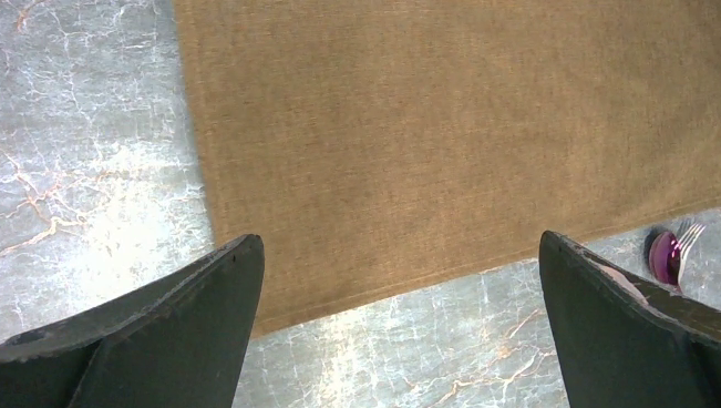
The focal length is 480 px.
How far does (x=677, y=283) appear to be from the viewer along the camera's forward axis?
42.9 centimetres

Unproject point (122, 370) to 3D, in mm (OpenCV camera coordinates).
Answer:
(-37, 26, 80)

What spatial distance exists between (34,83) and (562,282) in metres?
0.276

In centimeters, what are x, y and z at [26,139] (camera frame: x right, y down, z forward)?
(-17.5, -3.4, 26.6)

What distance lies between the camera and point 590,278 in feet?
0.341

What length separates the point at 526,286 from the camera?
380 mm

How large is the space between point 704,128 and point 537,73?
193 millimetres

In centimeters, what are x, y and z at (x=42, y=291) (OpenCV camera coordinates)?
(-17.2, 4.7, 27.9)

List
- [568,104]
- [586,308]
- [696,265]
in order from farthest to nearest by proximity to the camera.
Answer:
[696,265] → [568,104] → [586,308]

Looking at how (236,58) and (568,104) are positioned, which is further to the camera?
(568,104)

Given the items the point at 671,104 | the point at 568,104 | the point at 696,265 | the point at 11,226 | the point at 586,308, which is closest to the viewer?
the point at 586,308

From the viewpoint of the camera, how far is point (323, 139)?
31.3 centimetres

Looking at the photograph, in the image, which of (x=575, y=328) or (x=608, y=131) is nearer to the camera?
(x=575, y=328)

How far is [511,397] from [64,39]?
39.5 cm

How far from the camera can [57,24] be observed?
10.29 inches

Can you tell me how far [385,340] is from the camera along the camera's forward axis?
1.141ft

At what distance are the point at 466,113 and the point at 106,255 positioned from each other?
24.6 cm

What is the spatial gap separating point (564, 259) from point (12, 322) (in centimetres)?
28.9

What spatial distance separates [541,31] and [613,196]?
0.513ft

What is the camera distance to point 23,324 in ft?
0.914

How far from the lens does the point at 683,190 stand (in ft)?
1.380

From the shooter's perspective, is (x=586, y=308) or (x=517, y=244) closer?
(x=586, y=308)

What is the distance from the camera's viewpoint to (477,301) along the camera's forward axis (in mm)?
368
